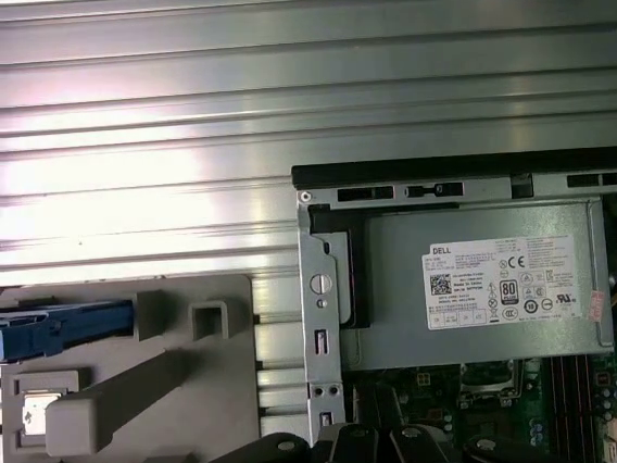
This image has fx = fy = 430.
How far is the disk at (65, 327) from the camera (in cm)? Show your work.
Real size ≈ 2.6 cm
Edges: (62, 304), (68, 346)
Size in pixels = √((68 - 62)² + (346 - 304)²) = 42 px
Distance from the camera = focal length × real size / size in pixels = 430 × 2.6 / 42 = 26.6 cm
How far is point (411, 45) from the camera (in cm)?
38.5
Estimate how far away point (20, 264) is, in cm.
37.6
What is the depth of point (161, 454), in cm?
36.2
